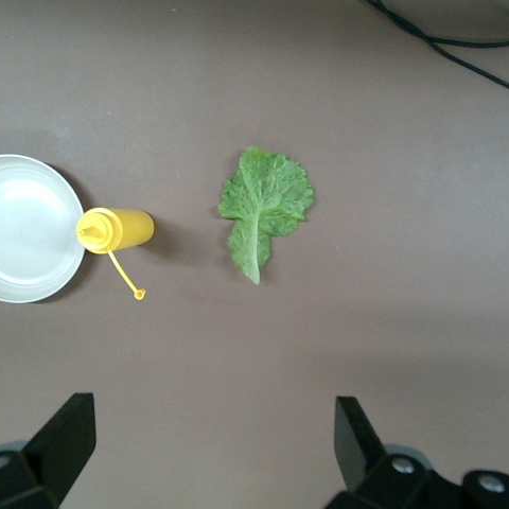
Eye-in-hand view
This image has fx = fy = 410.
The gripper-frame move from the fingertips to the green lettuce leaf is 4.3cm to the right, 9.4cm up and 38.4cm forward.
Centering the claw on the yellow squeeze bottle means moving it 12.6cm to the left and 5.6cm up.
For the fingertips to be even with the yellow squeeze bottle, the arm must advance 25.9cm.
